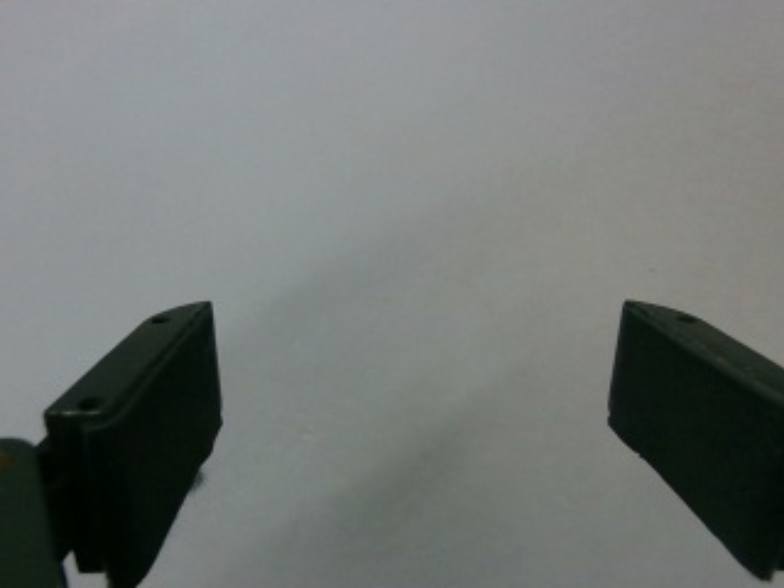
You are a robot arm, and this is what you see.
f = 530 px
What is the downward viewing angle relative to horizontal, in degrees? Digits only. 59
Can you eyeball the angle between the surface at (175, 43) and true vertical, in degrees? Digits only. 90
